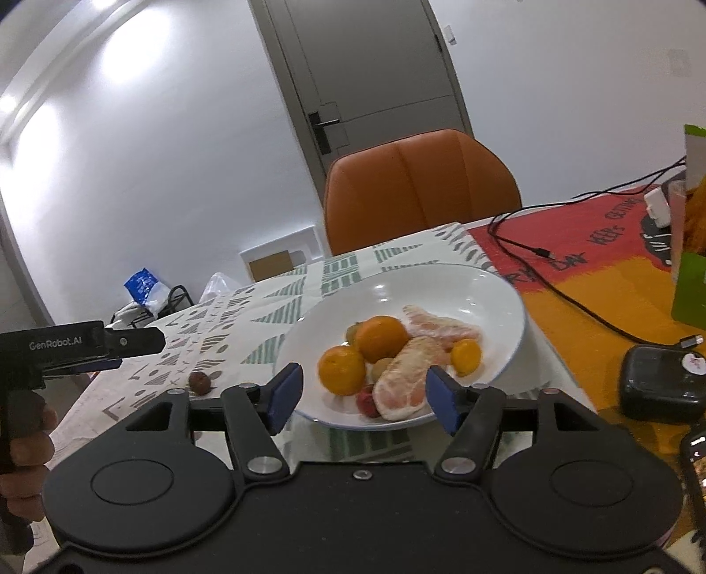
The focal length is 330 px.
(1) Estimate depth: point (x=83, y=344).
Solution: Roughly 13.7 centimeters from the viewpoint.
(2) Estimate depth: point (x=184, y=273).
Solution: Roughly 184.4 centimeters from the viewpoint.
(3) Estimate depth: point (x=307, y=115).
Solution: Roughly 150.3 centimeters from the viewpoint.
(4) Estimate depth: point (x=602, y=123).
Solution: Roughly 59.5 centimeters from the viewpoint.
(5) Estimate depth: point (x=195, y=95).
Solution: Roughly 140.3 centimeters from the viewpoint.
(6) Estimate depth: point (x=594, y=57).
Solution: Roughly 48.8 centimeters from the viewpoint.
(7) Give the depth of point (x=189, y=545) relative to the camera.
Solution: Roughly 3.3 centimeters.
